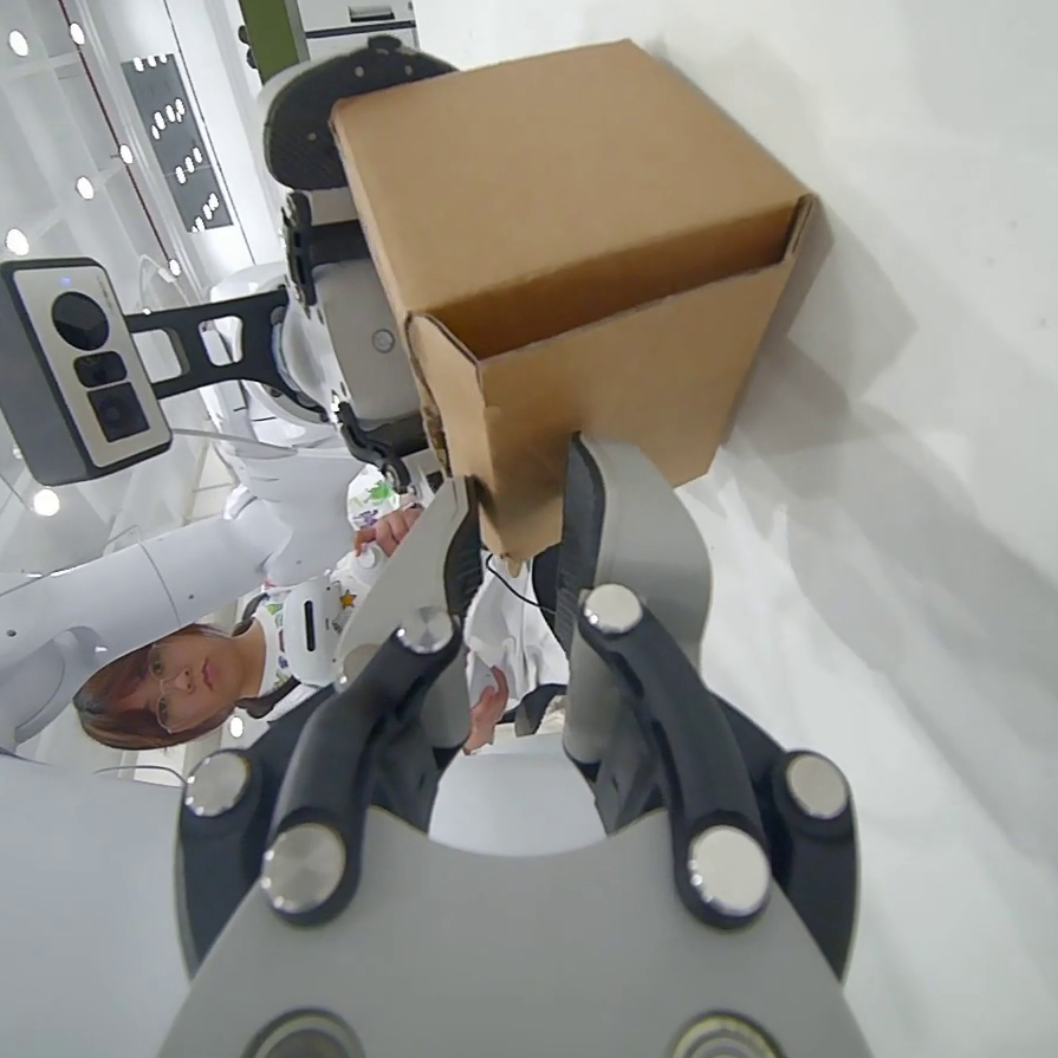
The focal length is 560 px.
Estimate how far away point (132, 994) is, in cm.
26.1
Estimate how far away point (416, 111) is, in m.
0.129
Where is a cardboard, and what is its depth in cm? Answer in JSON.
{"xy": [582, 240], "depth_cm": 10.1}
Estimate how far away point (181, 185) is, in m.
5.929
